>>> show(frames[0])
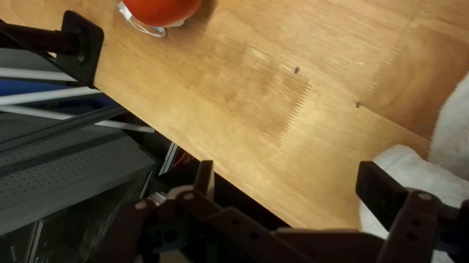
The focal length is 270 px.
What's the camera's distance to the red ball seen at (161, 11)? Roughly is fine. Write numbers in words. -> twenty-five centimetres
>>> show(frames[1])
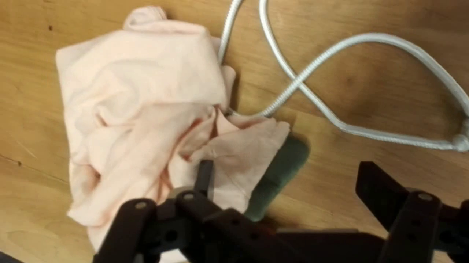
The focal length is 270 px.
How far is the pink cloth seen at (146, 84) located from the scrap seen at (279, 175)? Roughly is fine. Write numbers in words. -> twelve centimetres
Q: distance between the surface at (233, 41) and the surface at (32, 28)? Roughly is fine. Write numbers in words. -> twenty-one centimetres
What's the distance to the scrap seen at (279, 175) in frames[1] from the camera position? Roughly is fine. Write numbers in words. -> twenty-one centimetres
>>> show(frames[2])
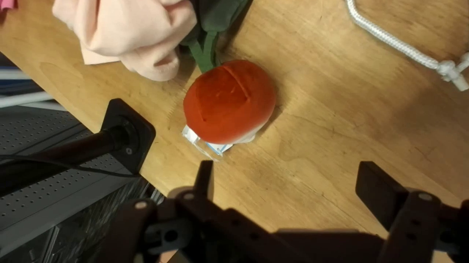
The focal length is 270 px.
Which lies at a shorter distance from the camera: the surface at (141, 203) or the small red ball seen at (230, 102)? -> the surface at (141, 203)
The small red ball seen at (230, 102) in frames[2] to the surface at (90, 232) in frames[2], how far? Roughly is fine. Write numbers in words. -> one hundred fifty-nine centimetres
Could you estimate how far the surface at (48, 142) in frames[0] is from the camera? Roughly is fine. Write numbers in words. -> one hundred seven centimetres
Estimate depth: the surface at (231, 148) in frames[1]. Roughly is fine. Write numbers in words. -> eighteen centimetres
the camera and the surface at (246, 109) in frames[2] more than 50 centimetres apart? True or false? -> false
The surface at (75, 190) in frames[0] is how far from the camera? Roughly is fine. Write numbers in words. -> ninety-six centimetres
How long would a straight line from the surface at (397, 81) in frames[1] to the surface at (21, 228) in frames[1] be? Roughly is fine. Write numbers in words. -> forty-six centimetres
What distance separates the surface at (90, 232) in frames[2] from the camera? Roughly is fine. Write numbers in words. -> one hundred forty-seven centimetres
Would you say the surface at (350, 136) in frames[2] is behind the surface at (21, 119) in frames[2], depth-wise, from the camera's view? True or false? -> false
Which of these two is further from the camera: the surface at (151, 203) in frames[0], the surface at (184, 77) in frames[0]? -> the surface at (184, 77) in frames[0]
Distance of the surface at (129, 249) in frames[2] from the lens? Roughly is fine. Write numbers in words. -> eight centimetres
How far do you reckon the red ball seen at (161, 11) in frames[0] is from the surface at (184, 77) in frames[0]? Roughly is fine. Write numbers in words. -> nine centimetres
